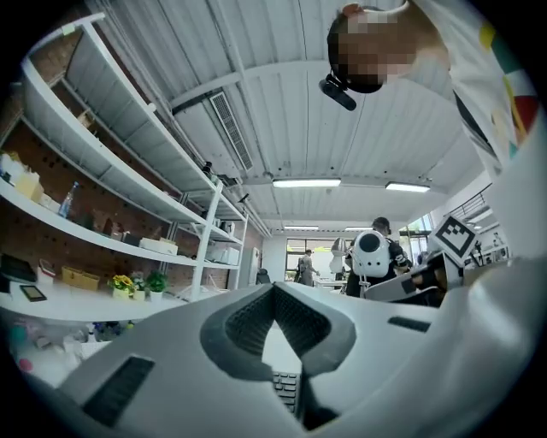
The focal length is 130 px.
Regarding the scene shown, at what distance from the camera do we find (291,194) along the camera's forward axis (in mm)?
3346

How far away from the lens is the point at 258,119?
5.166ft

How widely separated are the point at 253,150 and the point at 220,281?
269.8 centimetres

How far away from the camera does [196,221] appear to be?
1140mm

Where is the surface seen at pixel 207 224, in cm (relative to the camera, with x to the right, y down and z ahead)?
(-70.4, 6.0, 126.9)

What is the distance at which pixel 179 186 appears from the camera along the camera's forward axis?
4.447ft

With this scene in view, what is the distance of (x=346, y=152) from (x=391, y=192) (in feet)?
6.512

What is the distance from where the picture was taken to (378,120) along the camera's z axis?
124.6 centimetres

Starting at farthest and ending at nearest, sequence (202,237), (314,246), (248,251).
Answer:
1. (314,246)
2. (248,251)
3. (202,237)

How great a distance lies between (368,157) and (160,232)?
3368mm

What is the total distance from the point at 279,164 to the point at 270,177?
493 millimetres

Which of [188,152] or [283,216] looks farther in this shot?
[283,216]

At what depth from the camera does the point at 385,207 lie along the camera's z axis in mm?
3299

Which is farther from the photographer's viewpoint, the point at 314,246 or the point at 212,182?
the point at 314,246

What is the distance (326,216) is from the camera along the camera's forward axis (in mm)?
4266

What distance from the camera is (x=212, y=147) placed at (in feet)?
5.352

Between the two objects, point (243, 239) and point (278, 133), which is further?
point (243, 239)

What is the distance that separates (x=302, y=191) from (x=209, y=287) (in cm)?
281.9

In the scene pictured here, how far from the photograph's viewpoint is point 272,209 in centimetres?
426.6

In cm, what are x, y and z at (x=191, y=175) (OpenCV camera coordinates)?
(-86.2, -44.7, 116.9)

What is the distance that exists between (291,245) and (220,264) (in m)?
4.446

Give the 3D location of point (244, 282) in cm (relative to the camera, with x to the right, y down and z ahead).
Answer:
(-64.5, 141.0, 263.9)

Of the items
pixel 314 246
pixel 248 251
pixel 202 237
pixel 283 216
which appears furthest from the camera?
pixel 314 246
